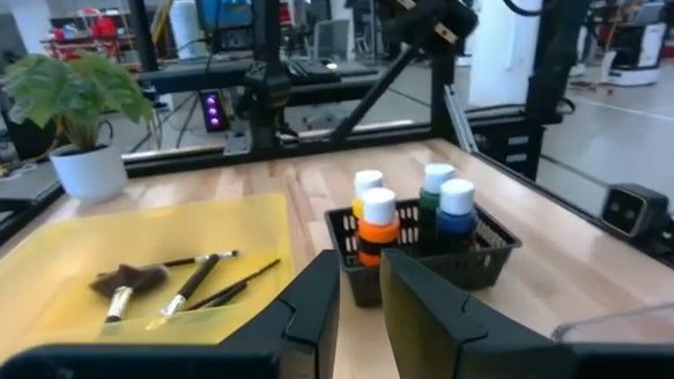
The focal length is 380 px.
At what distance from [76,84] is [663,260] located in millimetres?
738

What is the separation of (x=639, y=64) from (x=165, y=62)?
490.8 cm

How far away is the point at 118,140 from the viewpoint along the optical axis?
608mm

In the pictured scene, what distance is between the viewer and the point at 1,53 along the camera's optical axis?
4.014 m

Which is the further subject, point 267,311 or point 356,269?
point 356,269

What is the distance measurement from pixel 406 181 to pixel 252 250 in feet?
0.894

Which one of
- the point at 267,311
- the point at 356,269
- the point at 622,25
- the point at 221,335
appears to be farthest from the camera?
the point at 622,25

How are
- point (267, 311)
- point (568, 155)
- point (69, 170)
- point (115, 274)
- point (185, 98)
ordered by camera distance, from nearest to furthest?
point (267, 311) → point (115, 274) → point (69, 170) → point (185, 98) → point (568, 155)

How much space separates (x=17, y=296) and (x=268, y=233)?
238mm

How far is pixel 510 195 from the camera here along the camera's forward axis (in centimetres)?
51.8

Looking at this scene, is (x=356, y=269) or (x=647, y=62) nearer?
(x=356, y=269)

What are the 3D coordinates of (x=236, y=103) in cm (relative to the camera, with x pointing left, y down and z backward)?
(19.2, -16.4, -71.0)

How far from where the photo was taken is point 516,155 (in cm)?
82.5

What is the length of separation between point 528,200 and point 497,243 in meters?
0.196

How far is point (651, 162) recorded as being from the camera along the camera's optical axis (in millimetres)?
2675

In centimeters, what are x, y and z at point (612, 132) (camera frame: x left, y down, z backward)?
(-241.3, -50.2, -333.3)

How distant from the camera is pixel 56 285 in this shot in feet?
1.237

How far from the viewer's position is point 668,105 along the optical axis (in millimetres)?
3883

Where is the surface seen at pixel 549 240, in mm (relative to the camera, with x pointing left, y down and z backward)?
(-231, 56, -410)

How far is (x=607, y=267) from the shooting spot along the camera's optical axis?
36.1cm

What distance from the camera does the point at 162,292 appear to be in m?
0.365

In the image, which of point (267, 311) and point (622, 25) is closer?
point (267, 311)

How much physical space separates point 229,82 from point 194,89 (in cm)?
11.1
